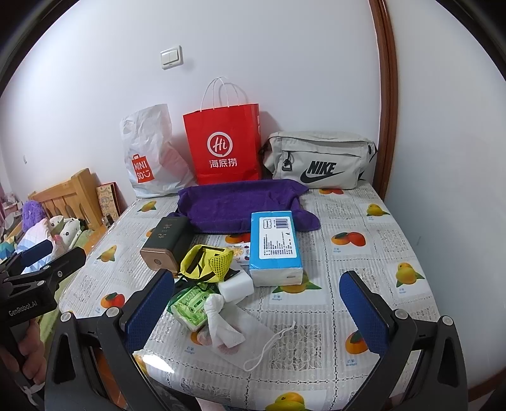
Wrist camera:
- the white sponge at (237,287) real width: 2 inches
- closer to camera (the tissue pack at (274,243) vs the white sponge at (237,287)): the white sponge
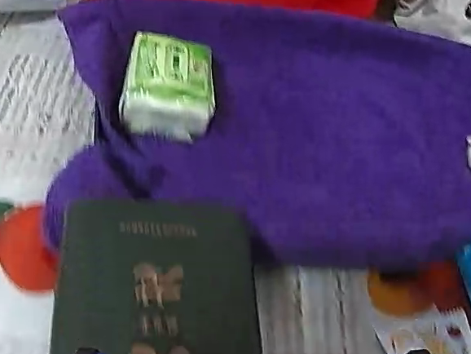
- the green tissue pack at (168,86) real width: 2 inches
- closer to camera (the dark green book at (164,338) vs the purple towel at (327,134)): the dark green book
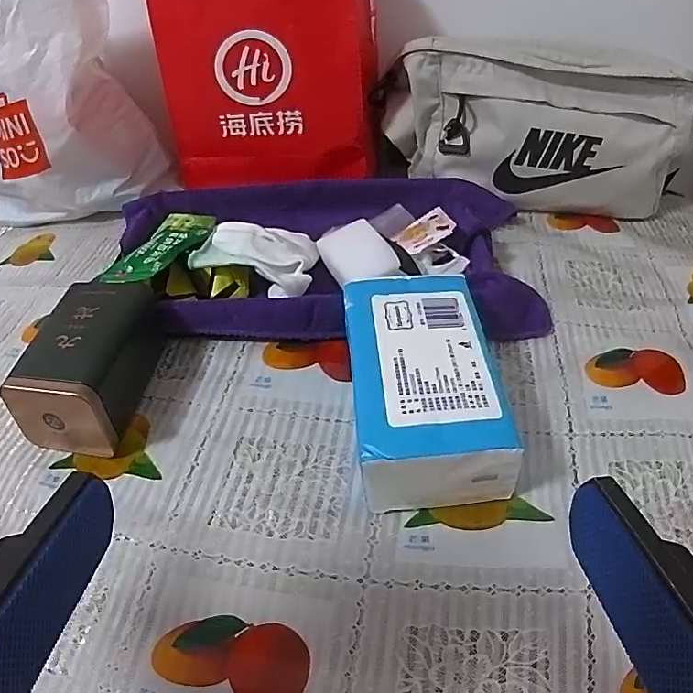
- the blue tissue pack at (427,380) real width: 3 inches
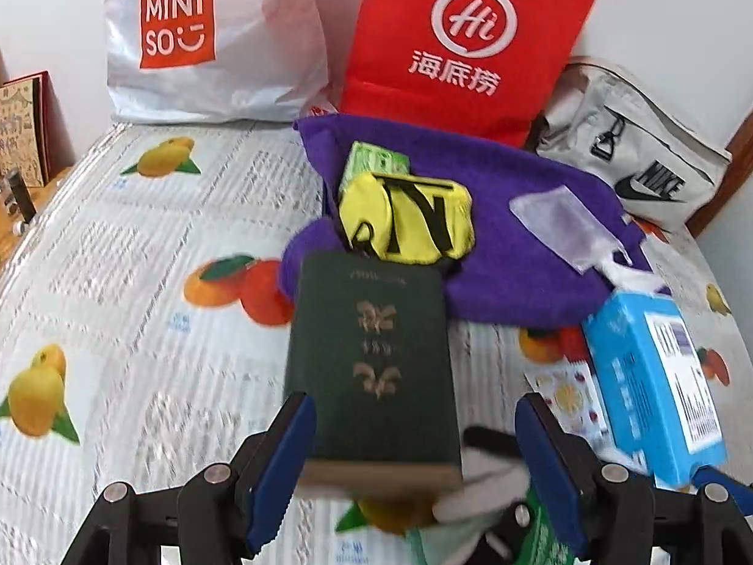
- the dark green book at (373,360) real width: 3 inches
